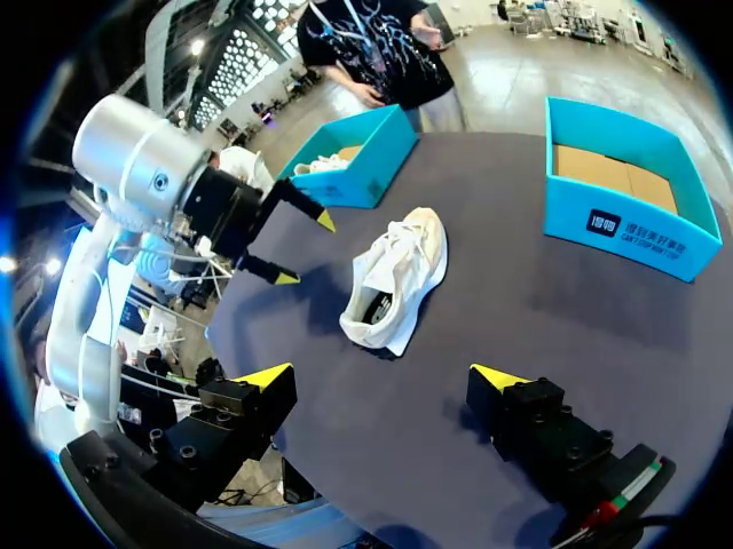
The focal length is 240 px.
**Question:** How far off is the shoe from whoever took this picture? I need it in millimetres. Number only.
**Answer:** 351

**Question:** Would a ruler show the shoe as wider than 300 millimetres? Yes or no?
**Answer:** No.

